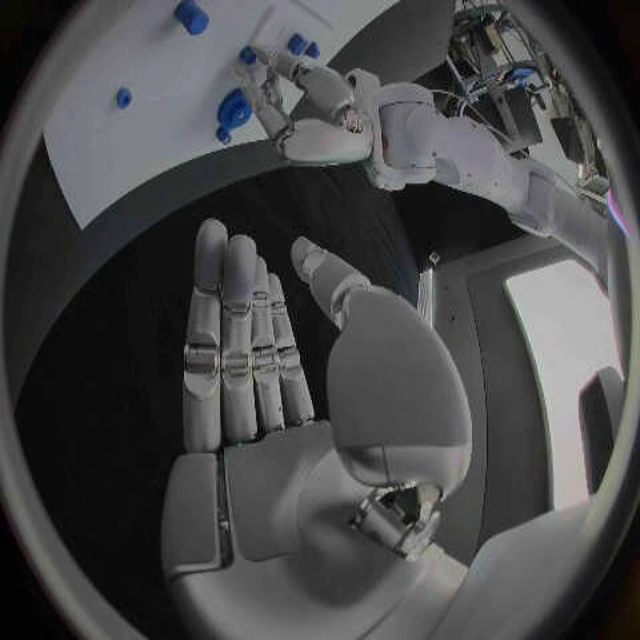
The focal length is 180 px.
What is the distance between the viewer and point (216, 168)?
28.0cm

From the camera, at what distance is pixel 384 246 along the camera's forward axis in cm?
179.0

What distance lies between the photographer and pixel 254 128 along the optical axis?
24.0 centimetres

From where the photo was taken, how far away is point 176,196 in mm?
244

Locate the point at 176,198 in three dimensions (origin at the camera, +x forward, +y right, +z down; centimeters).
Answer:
(24.7, -25.8, -18.3)

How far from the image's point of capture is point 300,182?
1.07m

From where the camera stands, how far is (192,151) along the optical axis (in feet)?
0.60

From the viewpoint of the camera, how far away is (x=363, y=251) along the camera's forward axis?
1465 millimetres

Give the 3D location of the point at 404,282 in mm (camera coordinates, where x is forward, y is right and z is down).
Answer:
(2139, 1169, -390)

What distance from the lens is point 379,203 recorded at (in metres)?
1.85

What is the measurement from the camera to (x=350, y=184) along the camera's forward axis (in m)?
1.42
